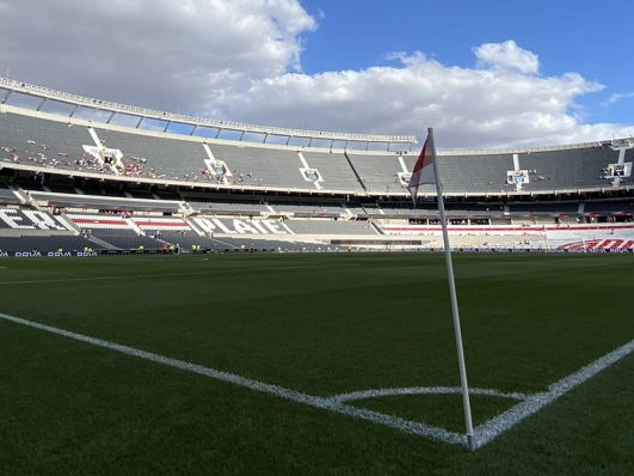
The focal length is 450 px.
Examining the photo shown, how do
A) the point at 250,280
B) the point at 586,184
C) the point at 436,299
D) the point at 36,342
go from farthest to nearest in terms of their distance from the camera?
the point at 586,184 > the point at 250,280 > the point at 436,299 > the point at 36,342

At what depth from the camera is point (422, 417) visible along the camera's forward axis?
3216 millimetres

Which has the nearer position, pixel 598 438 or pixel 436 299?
pixel 598 438

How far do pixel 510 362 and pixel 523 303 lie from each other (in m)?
4.84

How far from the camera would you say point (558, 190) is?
66.9m

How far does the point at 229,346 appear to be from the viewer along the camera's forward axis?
220 inches

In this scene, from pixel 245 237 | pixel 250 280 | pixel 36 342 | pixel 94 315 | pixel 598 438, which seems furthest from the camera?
pixel 245 237

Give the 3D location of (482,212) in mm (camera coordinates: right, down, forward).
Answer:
(26998, -4184, 71918)

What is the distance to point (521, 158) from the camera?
2889 inches

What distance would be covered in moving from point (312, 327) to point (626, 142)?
260ft

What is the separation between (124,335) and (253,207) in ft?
193

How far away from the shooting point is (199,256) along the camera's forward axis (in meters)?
36.8

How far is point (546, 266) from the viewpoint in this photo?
70.7 feet

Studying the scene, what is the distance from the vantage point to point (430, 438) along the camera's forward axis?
290 cm

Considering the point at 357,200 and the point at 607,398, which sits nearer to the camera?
the point at 607,398

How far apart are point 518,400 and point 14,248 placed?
43856mm

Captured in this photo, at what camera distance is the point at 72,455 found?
278cm

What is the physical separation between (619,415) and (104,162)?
6028 cm

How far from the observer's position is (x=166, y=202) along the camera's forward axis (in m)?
58.3

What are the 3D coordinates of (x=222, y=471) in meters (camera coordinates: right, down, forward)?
(-0.51, 1.27, 2.53)

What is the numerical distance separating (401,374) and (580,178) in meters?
74.4

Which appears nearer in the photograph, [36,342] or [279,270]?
[36,342]

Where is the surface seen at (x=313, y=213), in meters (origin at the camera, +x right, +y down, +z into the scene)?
(-0.47, -3.74, 68.04)
